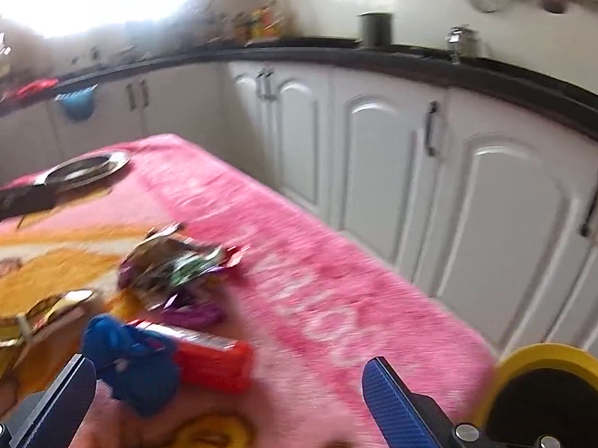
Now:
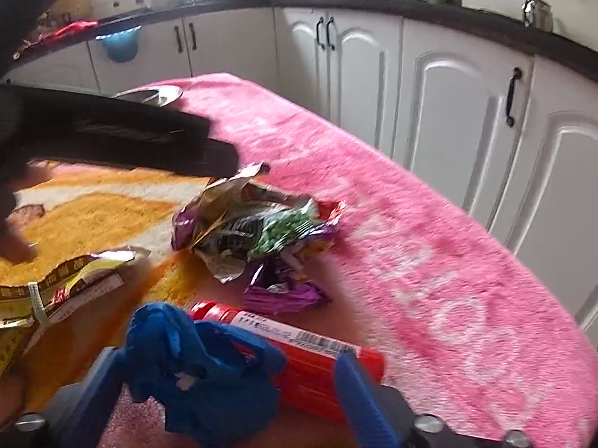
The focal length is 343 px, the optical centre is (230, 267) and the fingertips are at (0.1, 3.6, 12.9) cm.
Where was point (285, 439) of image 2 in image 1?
[191, 404]
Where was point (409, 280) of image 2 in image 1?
[292, 299]
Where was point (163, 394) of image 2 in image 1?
[108, 377]
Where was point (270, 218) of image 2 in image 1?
[180, 262]
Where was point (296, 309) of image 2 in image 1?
[200, 323]
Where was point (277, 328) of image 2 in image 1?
[183, 331]
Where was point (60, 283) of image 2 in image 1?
[39, 314]
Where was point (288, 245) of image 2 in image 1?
[192, 280]
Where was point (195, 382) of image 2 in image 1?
[127, 364]
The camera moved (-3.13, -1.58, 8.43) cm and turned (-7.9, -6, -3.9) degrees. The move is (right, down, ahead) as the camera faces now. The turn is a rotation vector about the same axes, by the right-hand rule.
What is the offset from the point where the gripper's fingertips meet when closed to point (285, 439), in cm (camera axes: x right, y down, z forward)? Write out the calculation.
In image 1: (191, 404)
Lens distortion: significant, but it mostly cancels in the depth
Without the rotation = (191, 404) rotated by (7.9, 6, 3.9) degrees = (221, 349)
Parallax in y = 349 - 439 = -90 px
Pixels from centre = 349 - 267 = 82 px
Depth = (focal length · move down - pixels from centre · move ahead) / parallax = (343 · (-1.58) - 82 · 8.43) / (-90) = (-541.94 - 691.26) / (-90) = -1233.2 / (-90) = 13.7 cm
Right of the camera ≈ 2.5 cm
Down from the camera ≈ 7.6 cm
Offset = (right, down, depth) - fingertips = (2.5, 7.6, 13.7) - (0.1, 3.6, 12.9) = (2.4, 4.0, 0.8) cm
Between the fingers? no
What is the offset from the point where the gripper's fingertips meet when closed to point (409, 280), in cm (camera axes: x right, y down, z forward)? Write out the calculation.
In image 1: (292, 299)
Lens distortion: too large to triangulate
Depth by eye ≈ 19.1 cm
Right of the camera ≈ 11.1 cm
Down from the camera ≈ 0.8 cm
Offset = (right, down, depth) - fingertips = (11.1, 0.8, 19.1) - (0.1, 3.6, 12.9) = (11.0, -2.8, 6.2) cm
Between the fingers? no
